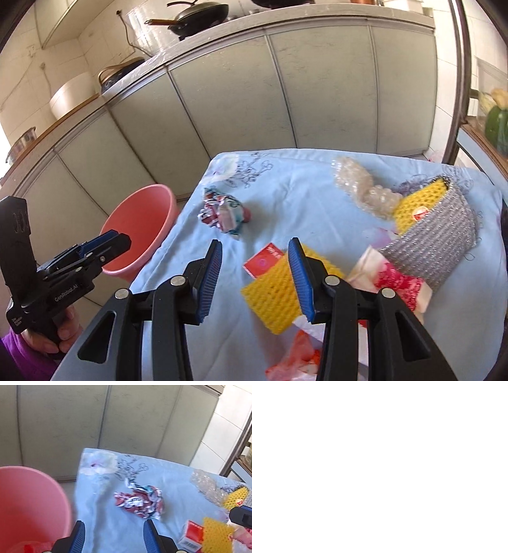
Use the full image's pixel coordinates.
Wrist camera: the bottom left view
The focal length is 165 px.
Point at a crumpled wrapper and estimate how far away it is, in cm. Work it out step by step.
Location: (139, 502)
Opposite edges: (135, 514), (142, 485)
Size in the image = √((142 - 135)² + (514 - 485)²) = 30 px
True size ≈ 4.3 cm
Distance from the camera = focal length · true size / size in the image = 165 · 4.3 / 30 = 23.6 cm
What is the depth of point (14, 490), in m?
0.28
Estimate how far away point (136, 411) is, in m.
0.77
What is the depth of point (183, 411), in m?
0.85
